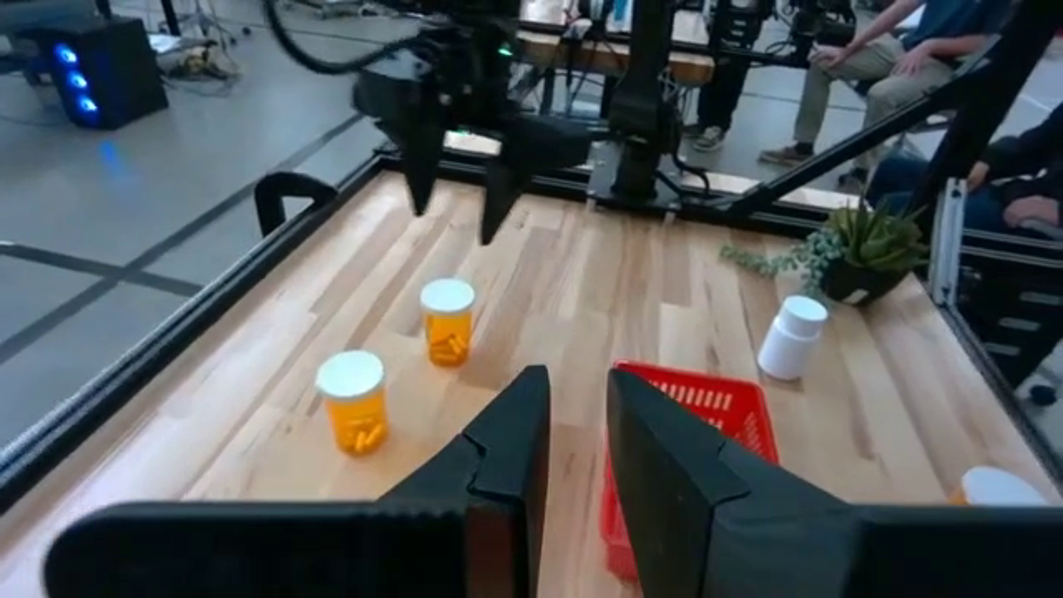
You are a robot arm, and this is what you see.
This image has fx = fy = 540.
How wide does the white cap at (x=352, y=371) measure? approximately 0.043 m
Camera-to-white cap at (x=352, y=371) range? approximately 0.369 m
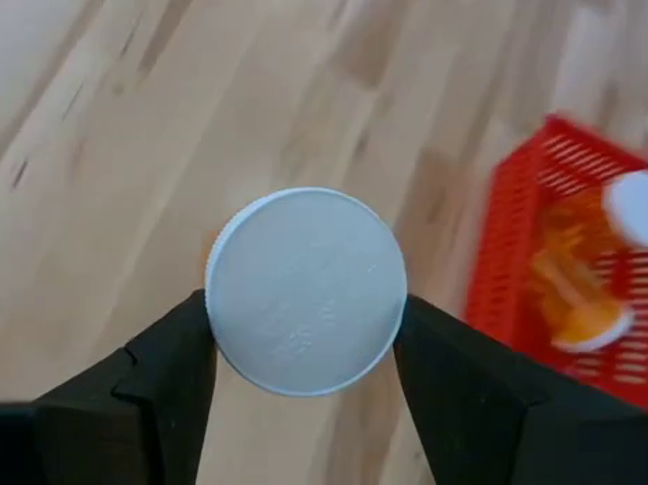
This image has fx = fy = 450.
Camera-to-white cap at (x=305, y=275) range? approximately 0.097 m
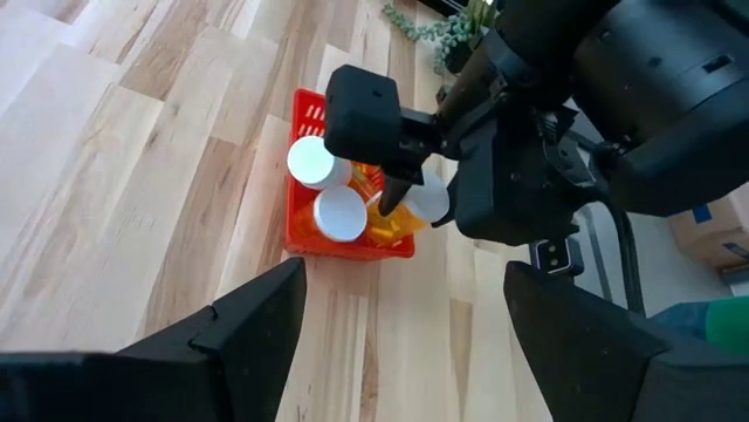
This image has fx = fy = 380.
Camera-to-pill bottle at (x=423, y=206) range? approximately 0.281 m
